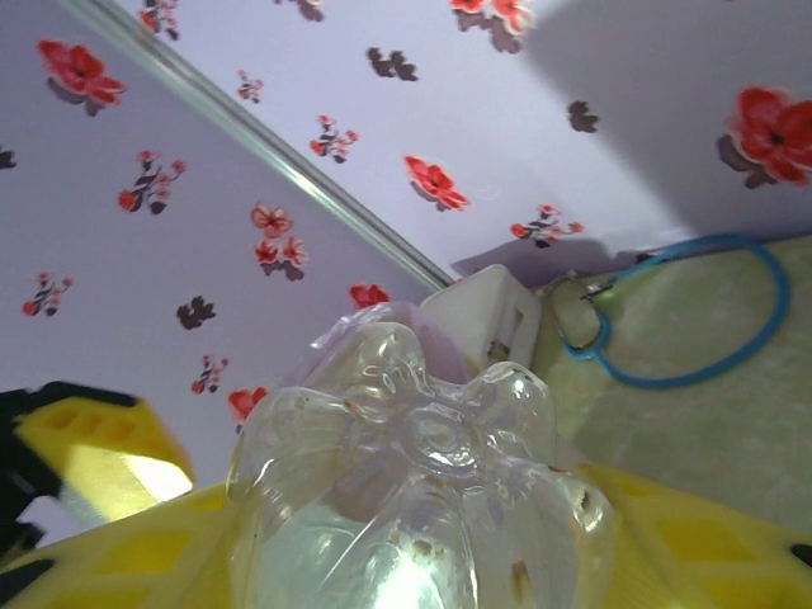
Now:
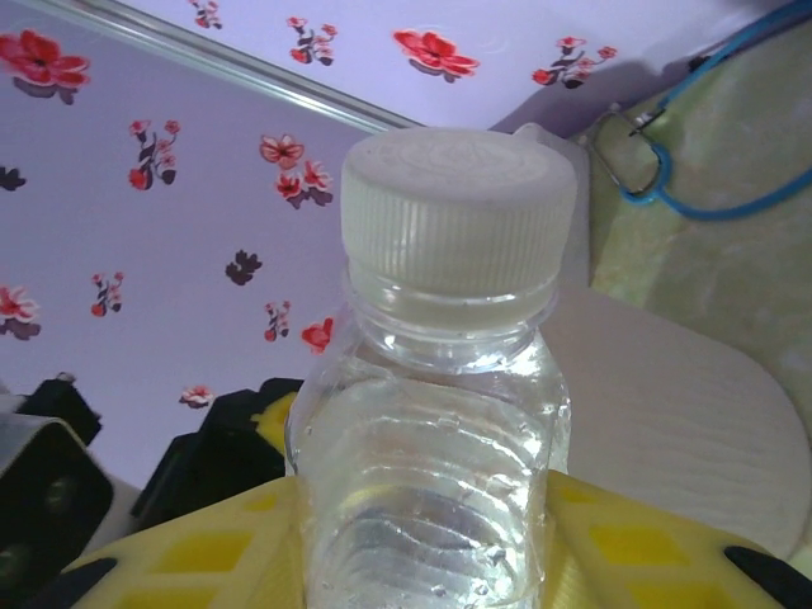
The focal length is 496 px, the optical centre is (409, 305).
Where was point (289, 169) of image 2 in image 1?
[272, 238]
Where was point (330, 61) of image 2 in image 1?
[342, 160]
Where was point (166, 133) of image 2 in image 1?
[171, 170]
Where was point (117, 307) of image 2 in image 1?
[51, 311]
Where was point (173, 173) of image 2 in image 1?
[162, 206]
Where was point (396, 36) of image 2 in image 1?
[407, 158]
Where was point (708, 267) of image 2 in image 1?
[627, 425]
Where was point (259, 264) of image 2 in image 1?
[212, 315]
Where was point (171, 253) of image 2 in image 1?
[131, 277]
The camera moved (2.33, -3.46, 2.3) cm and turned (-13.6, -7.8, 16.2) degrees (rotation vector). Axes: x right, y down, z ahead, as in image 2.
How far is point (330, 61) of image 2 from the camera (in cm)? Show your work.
Match in image 1: (342, 160)
Lens distortion: small
Corrected for the turn = (342, 160) rotated by (13.6, 7.8, -16.2) degrees = (348, 43)
Shift in x = 348 - 330 = 18 px
Pixels from centre = 348 - 409 = -61 px
Depth = (focal length × move right - pixels from centre × move ahead) / shift = (496 × 2.33 - (-61) × 2.3) / 18 = (1155.68 - (-140.3)) / 18 = 1295.98 / 18 = 72.0 cm
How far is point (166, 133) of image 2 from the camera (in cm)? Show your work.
Match in image 1: (171, 170)
Lens distortion: small
Corrected for the turn = (171, 170) rotated by (13.6, 7.8, -16.2) degrees = (189, 114)
Shift in x = 189 - 166 = 23 px
Pixels from centre = 189 - 409 = -220 px
Depth = (focal length × move right - pixels from centre × move ahead) / shift = (496 × 2.33 - (-220) × 2.3) / 23 = (1155.68 - (-506)) / 23 = 1661.68 / 23 = 72.2 cm
